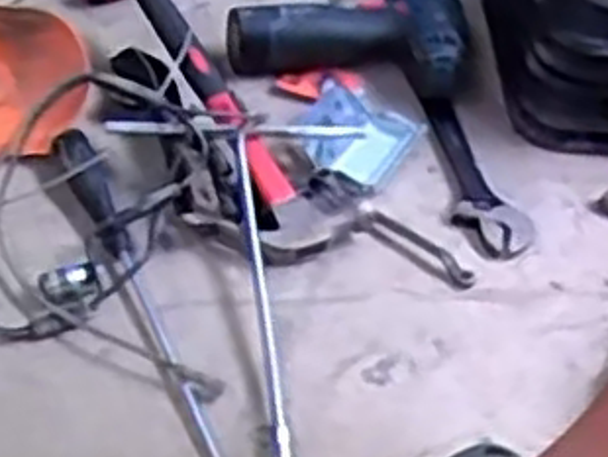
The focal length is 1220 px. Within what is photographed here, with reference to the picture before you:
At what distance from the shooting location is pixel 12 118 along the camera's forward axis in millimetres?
871

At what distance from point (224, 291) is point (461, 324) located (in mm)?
157

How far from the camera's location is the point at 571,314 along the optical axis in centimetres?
82.9

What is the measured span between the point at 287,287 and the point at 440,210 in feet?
0.446

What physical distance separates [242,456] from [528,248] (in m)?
0.270

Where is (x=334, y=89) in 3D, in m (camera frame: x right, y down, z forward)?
(0.023, -0.108, 0.944)

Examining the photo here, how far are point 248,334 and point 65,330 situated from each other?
11.5 cm

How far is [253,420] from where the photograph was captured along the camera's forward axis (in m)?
0.726

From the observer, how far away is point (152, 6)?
897 mm

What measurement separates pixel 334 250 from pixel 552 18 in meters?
0.233

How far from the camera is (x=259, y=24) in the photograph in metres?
0.935

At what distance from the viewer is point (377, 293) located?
0.821m

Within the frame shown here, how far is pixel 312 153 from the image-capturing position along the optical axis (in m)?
0.894

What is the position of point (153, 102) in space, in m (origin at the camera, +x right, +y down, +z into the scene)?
(-0.103, -0.086, 0.829)

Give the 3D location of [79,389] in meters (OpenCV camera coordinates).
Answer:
(-0.134, 0.096, 0.727)

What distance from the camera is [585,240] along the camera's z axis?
0.879m

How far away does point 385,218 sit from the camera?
846 mm

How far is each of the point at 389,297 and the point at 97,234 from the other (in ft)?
0.650
